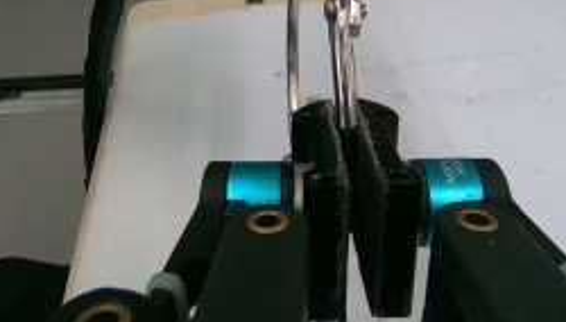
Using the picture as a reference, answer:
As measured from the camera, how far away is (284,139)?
0.375 metres

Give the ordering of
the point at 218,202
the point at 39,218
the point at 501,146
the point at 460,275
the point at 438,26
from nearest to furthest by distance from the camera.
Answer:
1. the point at 460,275
2. the point at 218,202
3. the point at 501,146
4. the point at 438,26
5. the point at 39,218

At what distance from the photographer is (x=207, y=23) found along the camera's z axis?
50.6 centimetres

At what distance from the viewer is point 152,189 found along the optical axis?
13.61 inches

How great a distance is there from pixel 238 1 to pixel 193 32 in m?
0.092

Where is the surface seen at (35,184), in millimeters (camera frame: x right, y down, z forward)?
(-692, 65, 1386)

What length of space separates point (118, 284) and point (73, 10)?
2.076 metres

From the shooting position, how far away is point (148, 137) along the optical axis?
1.265 feet

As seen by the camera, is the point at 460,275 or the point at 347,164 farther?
the point at 347,164

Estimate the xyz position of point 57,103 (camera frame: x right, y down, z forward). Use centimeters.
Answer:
(-75.9, -19.6, 165.2)

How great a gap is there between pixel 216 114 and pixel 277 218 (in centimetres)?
33.6

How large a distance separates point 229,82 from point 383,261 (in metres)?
0.363

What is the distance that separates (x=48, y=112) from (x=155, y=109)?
4.534 feet

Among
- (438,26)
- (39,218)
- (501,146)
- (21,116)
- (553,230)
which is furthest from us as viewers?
(21,116)

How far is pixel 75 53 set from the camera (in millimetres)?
1822

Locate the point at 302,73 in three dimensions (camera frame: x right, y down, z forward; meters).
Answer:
(0.017, -0.078, 0.435)

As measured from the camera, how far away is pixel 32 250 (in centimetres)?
122.8

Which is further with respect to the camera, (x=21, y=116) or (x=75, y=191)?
(x=21, y=116)

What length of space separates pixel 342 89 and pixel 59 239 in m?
1.288

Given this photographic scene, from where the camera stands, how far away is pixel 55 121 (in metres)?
1.582

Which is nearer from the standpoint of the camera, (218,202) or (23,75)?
(218,202)

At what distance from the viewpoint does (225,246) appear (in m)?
0.067

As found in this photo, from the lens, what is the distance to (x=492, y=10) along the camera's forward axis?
504 mm
